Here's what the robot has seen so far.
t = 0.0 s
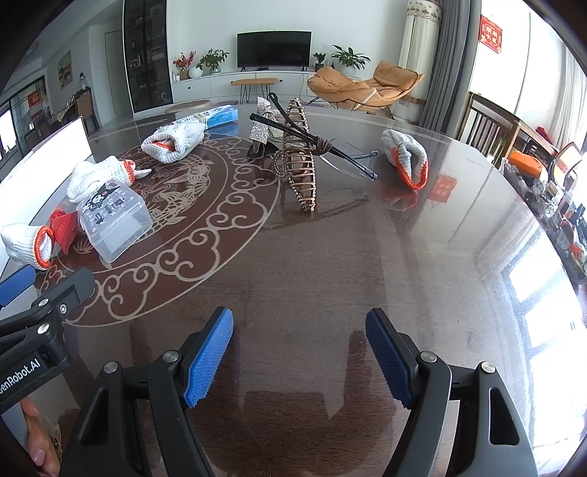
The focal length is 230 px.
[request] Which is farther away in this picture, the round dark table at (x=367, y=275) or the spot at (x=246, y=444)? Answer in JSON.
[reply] {"answer": "round dark table at (x=367, y=275)"}
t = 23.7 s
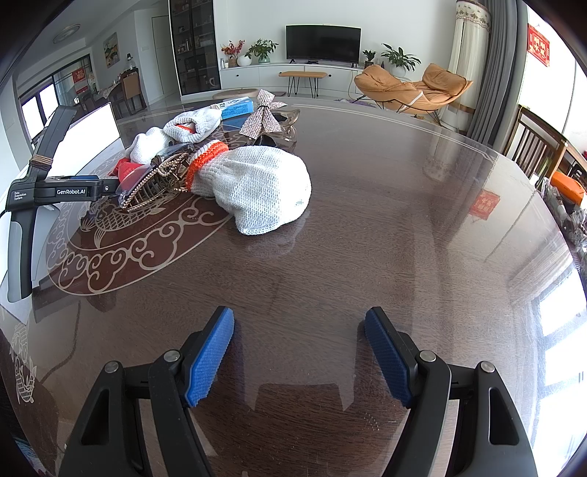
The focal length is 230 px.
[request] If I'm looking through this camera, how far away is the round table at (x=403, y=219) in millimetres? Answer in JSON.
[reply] {"answer_mm": 187}
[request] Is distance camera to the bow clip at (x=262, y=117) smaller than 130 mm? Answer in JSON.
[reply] {"answer": false}
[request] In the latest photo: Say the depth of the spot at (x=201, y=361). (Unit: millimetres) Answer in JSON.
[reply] {"answer_mm": 77}
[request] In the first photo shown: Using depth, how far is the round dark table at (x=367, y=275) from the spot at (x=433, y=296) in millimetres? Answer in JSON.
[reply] {"answer_mm": 62}
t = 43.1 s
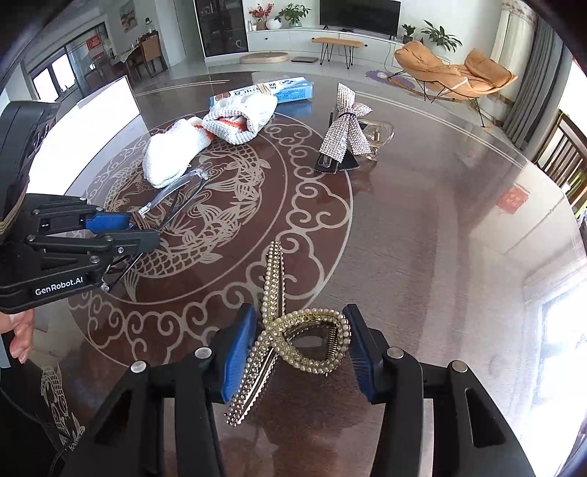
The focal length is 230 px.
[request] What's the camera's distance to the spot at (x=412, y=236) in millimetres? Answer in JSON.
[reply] {"answer_mm": 165}
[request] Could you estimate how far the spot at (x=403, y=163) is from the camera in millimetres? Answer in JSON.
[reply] {"answer_mm": 208}
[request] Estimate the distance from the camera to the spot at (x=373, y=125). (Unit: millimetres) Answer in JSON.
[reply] {"answer_mm": 176}
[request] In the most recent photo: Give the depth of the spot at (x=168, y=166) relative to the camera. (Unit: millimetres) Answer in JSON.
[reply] {"answer_mm": 192}
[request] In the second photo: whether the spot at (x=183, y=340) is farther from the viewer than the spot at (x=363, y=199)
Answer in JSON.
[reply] {"answer": false}
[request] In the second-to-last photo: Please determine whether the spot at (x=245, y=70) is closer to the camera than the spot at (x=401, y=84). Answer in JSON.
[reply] {"answer": false}
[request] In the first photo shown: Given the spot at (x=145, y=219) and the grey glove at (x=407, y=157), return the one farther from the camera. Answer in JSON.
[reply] {"answer": "grey glove at (x=407, y=157)"}
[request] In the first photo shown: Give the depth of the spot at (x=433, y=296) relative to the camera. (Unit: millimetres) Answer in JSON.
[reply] {"answer_mm": 160}
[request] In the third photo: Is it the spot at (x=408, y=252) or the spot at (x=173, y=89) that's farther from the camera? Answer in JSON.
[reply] {"answer": "spot at (x=173, y=89)"}
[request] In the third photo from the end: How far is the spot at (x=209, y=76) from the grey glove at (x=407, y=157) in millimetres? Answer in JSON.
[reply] {"answer_mm": 2898}
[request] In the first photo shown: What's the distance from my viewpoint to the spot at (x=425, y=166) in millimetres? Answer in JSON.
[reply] {"answer_mm": 236}
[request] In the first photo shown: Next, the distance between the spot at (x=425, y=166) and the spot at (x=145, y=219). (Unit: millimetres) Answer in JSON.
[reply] {"answer_mm": 326}
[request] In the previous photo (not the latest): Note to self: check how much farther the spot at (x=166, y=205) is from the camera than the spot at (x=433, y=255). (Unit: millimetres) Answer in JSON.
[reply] {"answer_mm": 44}
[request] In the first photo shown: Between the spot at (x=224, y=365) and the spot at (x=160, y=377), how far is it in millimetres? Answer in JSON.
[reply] {"answer_mm": 66}
